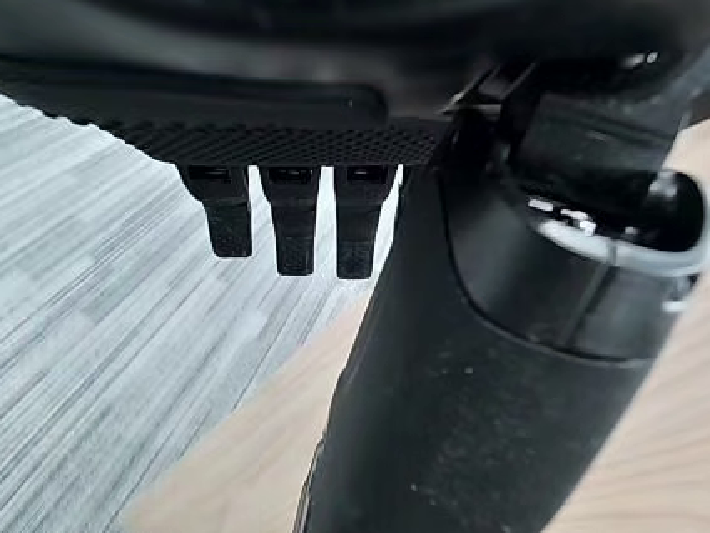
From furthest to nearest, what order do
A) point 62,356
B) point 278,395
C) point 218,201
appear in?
point 62,356 > point 278,395 > point 218,201

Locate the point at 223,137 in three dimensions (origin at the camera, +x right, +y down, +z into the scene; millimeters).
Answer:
(-24, -23, 90)

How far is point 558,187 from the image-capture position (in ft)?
0.207

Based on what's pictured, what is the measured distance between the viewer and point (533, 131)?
0.059 metres

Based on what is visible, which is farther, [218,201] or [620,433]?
[620,433]

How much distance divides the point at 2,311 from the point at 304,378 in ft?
1.822

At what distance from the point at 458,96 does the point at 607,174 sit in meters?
0.020

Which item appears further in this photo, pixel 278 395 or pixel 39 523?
pixel 39 523

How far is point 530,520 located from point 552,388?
0.023 meters

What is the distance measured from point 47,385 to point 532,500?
753 millimetres

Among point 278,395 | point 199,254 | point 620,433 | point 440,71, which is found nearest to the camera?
point 440,71

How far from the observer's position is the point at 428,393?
0.067m

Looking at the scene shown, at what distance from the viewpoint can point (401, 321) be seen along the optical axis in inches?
2.67

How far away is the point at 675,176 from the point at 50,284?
2.791ft

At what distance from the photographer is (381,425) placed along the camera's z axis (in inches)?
2.81

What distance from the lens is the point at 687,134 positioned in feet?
0.665

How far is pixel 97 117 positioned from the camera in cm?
6.8

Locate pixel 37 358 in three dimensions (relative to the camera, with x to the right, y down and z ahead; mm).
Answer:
(-436, 126, 681)

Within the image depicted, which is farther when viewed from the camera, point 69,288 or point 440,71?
point 69,288

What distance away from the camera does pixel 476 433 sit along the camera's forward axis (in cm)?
6.7

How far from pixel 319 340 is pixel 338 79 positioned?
0.294 m

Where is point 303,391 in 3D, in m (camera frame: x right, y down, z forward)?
(-0.038, 0.092, 0.371)

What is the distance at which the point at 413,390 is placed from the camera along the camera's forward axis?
0.068 meters
